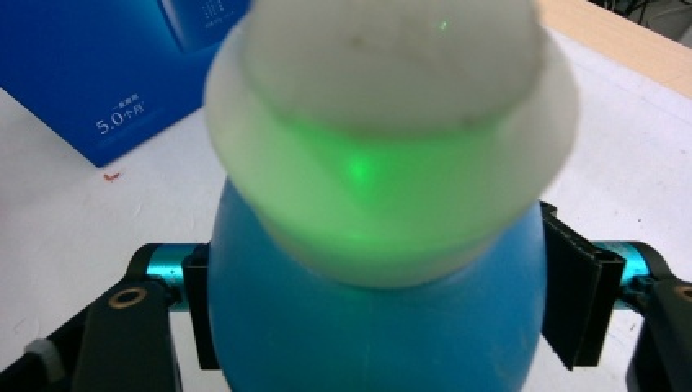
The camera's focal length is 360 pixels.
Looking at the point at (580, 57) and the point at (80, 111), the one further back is the point at (580, 57).
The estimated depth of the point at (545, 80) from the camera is 27.5 cm.
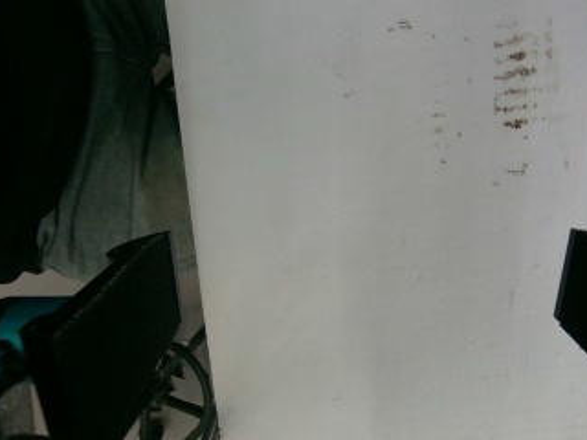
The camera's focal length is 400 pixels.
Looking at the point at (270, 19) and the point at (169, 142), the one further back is the point at (169, 142).
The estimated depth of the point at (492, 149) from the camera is 27.2 cm.
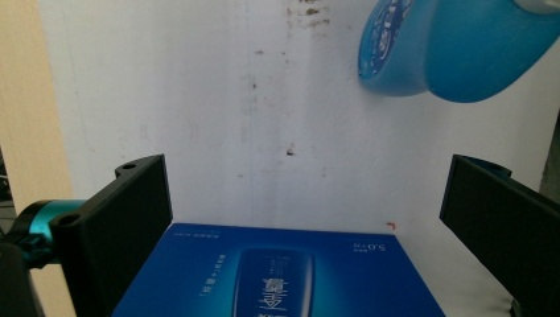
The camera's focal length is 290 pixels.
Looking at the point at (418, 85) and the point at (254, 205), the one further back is the point at (254, 205).
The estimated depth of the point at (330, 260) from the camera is 25.8 cm.
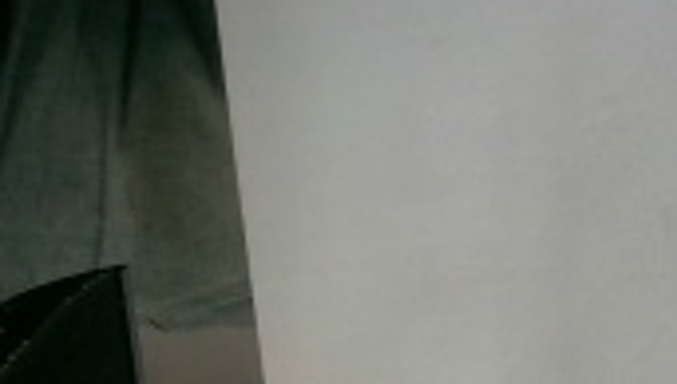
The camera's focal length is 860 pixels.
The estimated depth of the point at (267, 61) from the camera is 32.4 cm.
